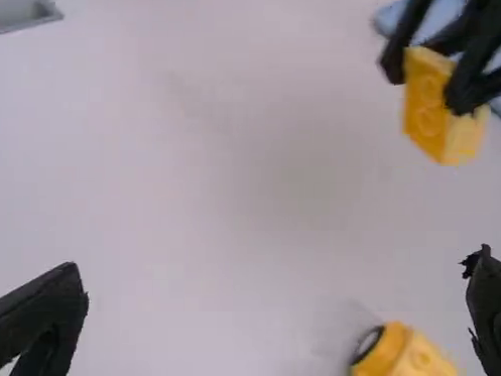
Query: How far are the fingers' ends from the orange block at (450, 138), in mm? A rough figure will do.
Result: About 101 millimeters
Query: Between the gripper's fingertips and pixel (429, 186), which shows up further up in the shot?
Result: Pixel (429, 186)
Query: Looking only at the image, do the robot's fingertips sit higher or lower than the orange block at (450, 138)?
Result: Lower
